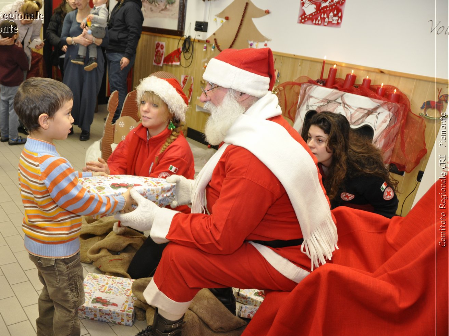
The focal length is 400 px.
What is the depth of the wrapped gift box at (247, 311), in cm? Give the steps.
Endpoints: (239, 309), (256, 312)
Real span ≈ 9.9 cm
Span in the image = √((256 − 239)² + (312 − 309)²) = 17 px
Depth = focal length × real span / span in the image = 400 × 9.9 / 17 = 232.9 cm
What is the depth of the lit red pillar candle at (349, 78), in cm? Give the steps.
Endpoints: (353, 70), (347, 88)
Real span ≈ 17.4 cm
Span in the image = √((353 − 347)² + (88 − 70)²) = 19 px
Depth = focal length × real span / span in the image = 400 × 17.4 / 19 = 366.3 cm
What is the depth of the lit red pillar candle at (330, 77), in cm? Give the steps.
Endpoints: (335, 64), (328, 87)
Real span ≈ 22.5 cm
Span in the image = √((335 − 328)² + (87 − 64)²) = 24 px
Depth = focal length × real span / span in the image = 400 × 22.5 / 24 = 375.0 cm
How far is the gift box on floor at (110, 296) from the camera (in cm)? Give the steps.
Endpoints: (79, 307), (134, 316)
Real span ≈ 30.0 cm
Span in the image = √((134 − 79)² + (316 − 307)²) = 56 px
Depth = focal length × real span / span in the image = 400 × 30.0 / 56 = 214.3 cm
